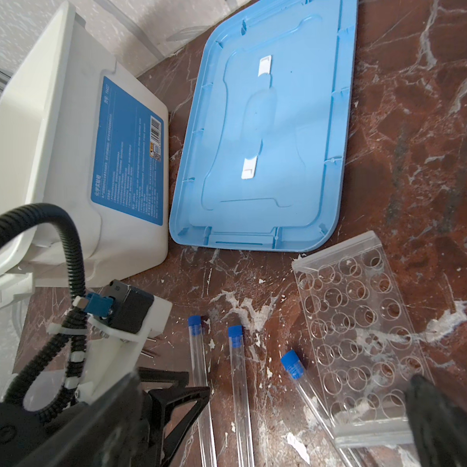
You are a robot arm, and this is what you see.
I need the lid at (257, 197) at the blue label at (127, 169). Do I move it left or right in the picture?
A. right
B. left
Answer: B
Someone wants to drag the white bin at (78, 119) to the lid at (257, 197). Do they drag it right or left in the picture?
A. left
B. right
Answer: B
If someone slid the tube at (195, 322) over to the lid at (257, 197), would it travel up or down in the frame?
A. up
B. down
Answer: A
Moving the white bin at (78, 119) toward the tube at (195, 322): is that a move to the left or to the right in this view?
A. left
B. right
Answer: B
From the white bin at (78, 119), which vertical direction in the image leads to the lid at (257, 197)? Choose up or down.
A. down
B. up
Answer: A
Does the blue label at (127, 169) span less than 0.2 metres in width?
A. No
B. Yes
Answer: B
For reaching the tube at (195, 322), does the blue label at (127, 169) go up or down in the picture?
A. up
B. down
Answer: B
